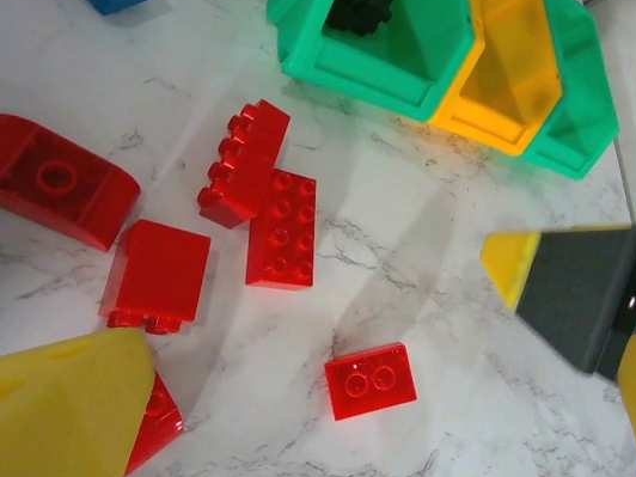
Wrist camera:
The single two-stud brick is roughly 3.4 cm across.
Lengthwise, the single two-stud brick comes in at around 4.9 cm.
